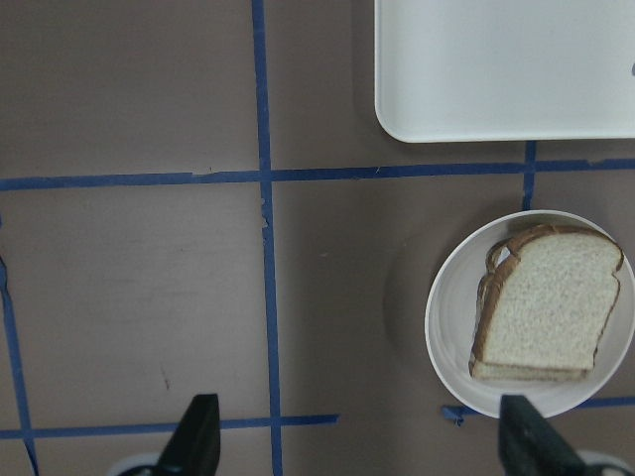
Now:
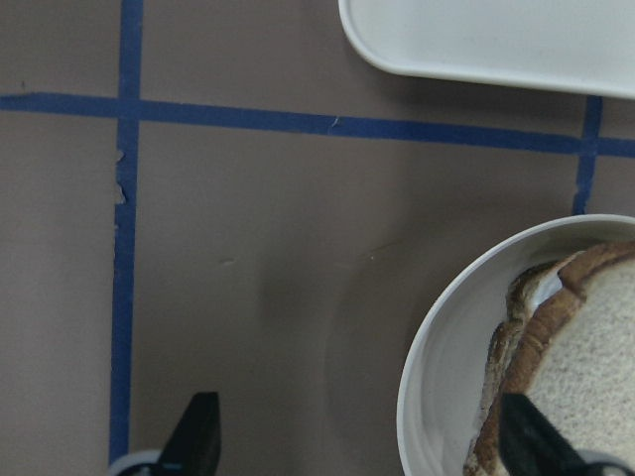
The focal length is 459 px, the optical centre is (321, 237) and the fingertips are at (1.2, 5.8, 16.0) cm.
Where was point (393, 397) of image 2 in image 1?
[423, 325]
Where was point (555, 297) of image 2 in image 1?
[506, 259]
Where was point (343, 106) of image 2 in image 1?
[381, 161]
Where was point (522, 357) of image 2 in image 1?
[491, 294]
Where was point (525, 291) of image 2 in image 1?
[493, 257]
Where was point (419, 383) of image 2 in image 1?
[437, 315]
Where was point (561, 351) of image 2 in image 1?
[510, 289]
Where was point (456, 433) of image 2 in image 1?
[462, 343]
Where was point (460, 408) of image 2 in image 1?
[463, 327]
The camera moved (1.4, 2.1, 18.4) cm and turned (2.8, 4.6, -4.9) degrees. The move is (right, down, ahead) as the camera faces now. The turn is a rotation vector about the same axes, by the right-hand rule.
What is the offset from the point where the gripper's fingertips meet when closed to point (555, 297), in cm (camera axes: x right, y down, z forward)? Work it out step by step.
In image 1: (506, 259)
Lens distortion: small
With the camera's turn undone = (506, 259) rotated by (-2.8, -4.6, 4.9) degrees = (462, 294)
Parallax in x = 462 - 555 = -93 px
Pixels from centre = 462 - 321 = 141 px
Depth = (focal length * move right - pixels from centre * move ahead) / parallax = (459 * 1.4 - 141 * 18.4) / (-93) = (642.6 - 2594.4) / (-93) = -1951.8 / (-93) = 21.0 cm
Right of the camera = (x - centre x) * depth / focal length = (555 - 321) * 21.0 / 459 = 10.7 cm
Down from the camera = (y - centre y) * depth / focal length = (297 - 237) * 21.0 / 459 = 2.7 cm
Offset = (right, down, depth) - fingertips = (10.7, 2.7, 21.0) - (1.2, 5.8, 16.0) = (9.5, -3.1, 5.0) cm
Between the fingers? no
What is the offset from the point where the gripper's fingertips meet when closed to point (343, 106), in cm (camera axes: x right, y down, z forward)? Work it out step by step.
In image 1: (381, 161)
Lens distortion: small
With the camera's turn undone = (381, 161) rotated by (-2.8, -4.6, 4.9) degrees = (349, 188)
Parallax in y = 188 - 106 = 82 px
Pixels from centre = 188 - 237 = -49 px
Depth = (focal length * move down - pixels from centre * move ahead) / parallax = (459 * 2.1 - (-49) * 18.4) / 82 = (963.9 - (-901.6)) / 82 = 1865.5 / 82 = 22.8 cm
Right of the camera = (x - centre x) * depth / focal length = (343 - 321) * 22.8 / 459 = 1.1 cm
Down from the camera = (y - centre y) * depth / focal length = (106 - 237) * 22.8 / 459 = -6.5 cm
Offset = (right, down, depth) - fingertips = (1.1, -6.5, 22.8) - (1.2, 5.8, 16.0) = (-0.1, -12.3, 6.8) cm
Between the fingers? no
